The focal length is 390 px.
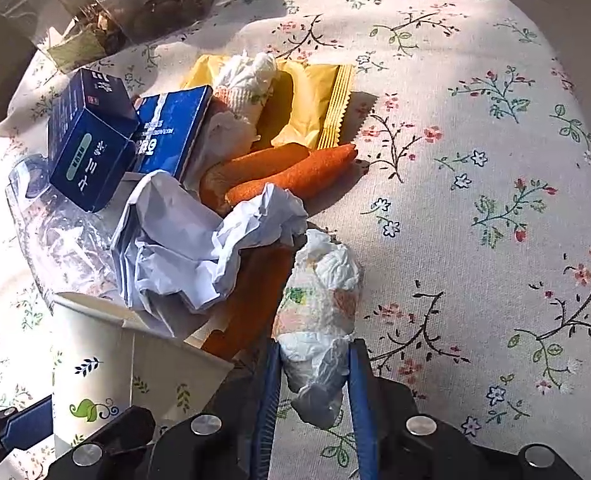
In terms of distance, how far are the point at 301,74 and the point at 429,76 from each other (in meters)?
0.080

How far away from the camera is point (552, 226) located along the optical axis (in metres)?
0.169

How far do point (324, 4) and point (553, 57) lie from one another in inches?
7.10

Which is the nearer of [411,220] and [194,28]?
[411,220]

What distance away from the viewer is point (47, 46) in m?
0.313

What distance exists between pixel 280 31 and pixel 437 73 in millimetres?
117

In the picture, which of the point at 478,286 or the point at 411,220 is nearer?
the point at 478,286

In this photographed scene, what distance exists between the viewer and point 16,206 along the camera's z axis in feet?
0.746

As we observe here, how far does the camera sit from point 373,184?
0.206 m

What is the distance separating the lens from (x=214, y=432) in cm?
7.5

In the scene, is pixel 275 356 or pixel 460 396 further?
pixel 460 396

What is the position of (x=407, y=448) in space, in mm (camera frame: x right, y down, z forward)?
(24, 45, 73)

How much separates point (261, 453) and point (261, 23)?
0.282 metres

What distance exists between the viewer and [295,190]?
20.4cm

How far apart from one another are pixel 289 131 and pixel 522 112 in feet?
0.467

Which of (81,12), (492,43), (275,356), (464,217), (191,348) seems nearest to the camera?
(275,356)

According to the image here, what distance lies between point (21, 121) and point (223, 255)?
363 millimetres

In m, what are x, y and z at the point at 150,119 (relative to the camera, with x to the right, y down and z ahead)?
(-0.091, -0.076, 0.225)

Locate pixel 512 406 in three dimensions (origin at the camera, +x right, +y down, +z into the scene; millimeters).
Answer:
(99, 76, 146)

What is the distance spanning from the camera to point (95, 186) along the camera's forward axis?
214mm

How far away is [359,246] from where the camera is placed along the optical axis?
0.195 meters

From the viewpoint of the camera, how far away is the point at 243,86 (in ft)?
0.703

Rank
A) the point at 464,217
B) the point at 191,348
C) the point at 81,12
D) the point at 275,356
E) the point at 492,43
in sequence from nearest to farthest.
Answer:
the point at 275,356
the point at 191,348
the point at 464,217
the point at 492,43
the point at 81,12
